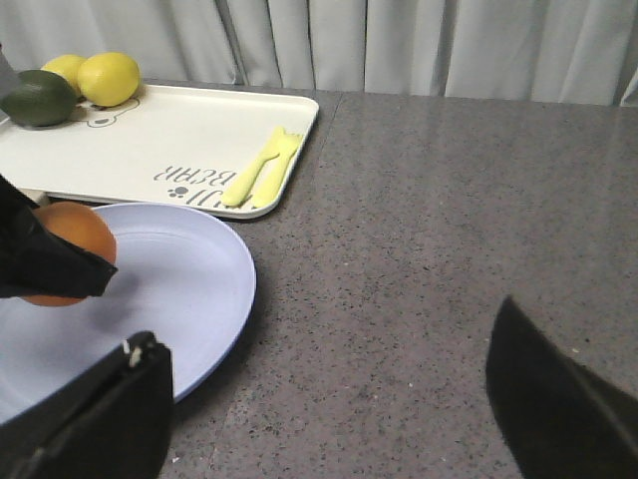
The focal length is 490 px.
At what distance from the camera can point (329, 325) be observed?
36.8 centimetres

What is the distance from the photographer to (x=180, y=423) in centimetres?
30.9

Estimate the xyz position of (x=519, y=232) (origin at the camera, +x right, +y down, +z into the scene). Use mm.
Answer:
(187, 4, 452)

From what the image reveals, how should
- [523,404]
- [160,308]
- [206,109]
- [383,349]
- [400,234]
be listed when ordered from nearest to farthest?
1. [523,404]
2. [383,349]
3. [160,308]
4. [400,234]
5. [206,109]

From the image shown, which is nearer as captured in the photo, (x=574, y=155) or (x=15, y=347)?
(x=15, y=347)

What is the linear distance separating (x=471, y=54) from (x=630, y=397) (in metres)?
0.643

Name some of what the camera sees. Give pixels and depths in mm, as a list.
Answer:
- yellow fork (260, 165): 536 mm
- green fruit (39, 99): 586 mm
- plate (188, 289): 393 mm
- orange (88, 228): 343 mm
- tray (151, 139): 594 mm

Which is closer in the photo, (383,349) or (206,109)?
(383,349)

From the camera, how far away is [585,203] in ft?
1.593

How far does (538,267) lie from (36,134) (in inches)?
22.93

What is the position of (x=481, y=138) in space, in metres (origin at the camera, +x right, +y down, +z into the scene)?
(0.200, -0.108, 0.593)

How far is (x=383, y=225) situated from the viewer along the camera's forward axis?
462 millimetres

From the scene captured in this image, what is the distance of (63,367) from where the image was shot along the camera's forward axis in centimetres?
34.0

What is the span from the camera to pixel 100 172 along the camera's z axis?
0.536 metres

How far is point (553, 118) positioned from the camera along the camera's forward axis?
24.82 inches

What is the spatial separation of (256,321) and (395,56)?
0.454m

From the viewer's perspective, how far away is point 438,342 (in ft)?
1.162

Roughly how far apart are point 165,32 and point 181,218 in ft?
1.320
